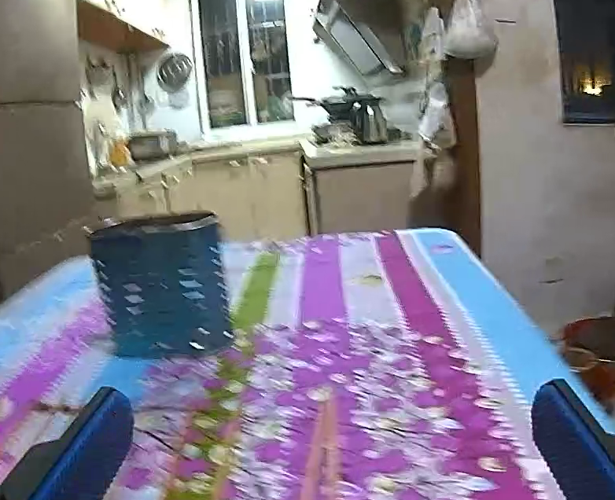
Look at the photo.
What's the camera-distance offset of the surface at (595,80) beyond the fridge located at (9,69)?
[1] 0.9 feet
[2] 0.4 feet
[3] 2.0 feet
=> [3] 2.0 feet
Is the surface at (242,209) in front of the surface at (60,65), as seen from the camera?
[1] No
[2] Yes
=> [1] No
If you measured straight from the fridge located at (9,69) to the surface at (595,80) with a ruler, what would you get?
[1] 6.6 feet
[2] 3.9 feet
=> [1] 6.6 feet
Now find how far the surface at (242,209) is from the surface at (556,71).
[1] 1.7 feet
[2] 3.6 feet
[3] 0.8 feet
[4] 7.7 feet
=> [4] 7.7 feet
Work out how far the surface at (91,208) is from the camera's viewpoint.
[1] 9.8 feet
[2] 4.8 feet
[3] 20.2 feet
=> [2] 4.8 feet
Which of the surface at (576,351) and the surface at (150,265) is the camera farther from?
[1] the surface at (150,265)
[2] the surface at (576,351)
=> [2] the surface at (576,351)
